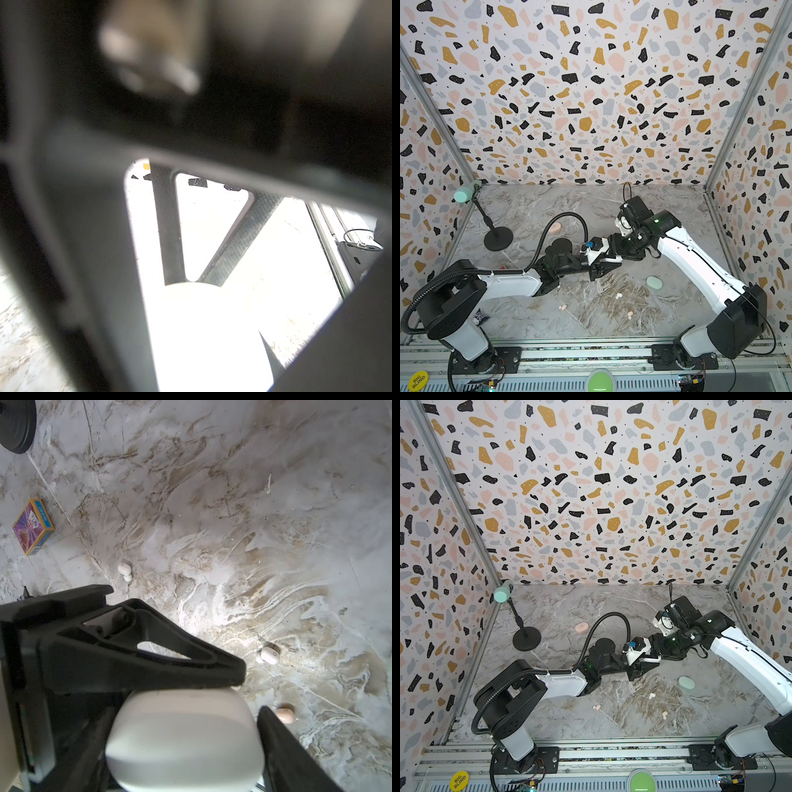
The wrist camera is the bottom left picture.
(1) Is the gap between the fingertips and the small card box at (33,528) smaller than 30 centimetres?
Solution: nope
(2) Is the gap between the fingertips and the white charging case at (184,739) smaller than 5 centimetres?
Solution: yep
